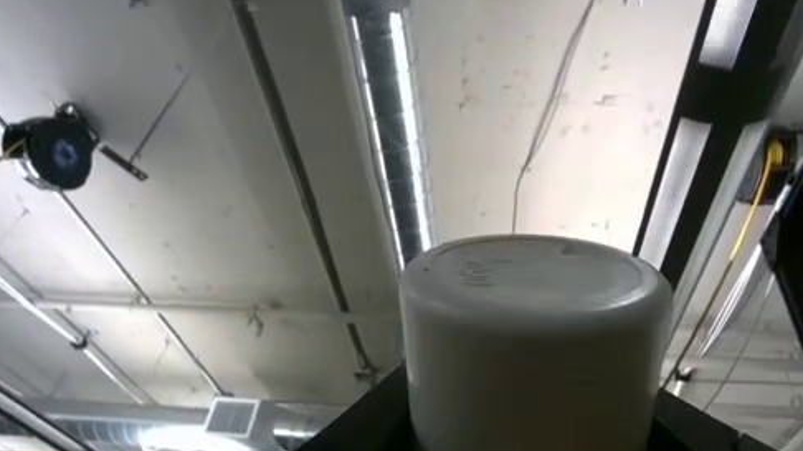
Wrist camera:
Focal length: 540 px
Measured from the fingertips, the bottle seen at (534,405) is 4.1 cm away.
